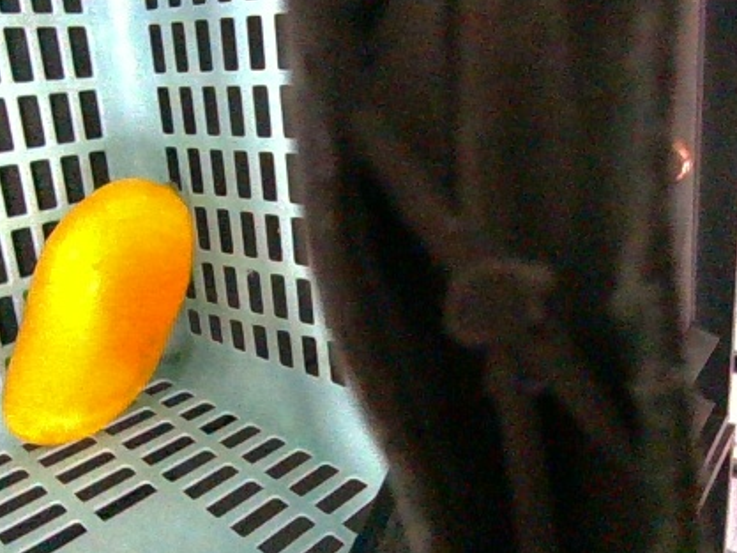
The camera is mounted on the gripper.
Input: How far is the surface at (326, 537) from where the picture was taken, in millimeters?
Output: 250mm
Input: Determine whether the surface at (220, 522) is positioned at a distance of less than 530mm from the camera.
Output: yes
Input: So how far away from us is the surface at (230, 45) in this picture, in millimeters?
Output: 279mm
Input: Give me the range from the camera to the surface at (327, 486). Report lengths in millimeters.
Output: 275mm
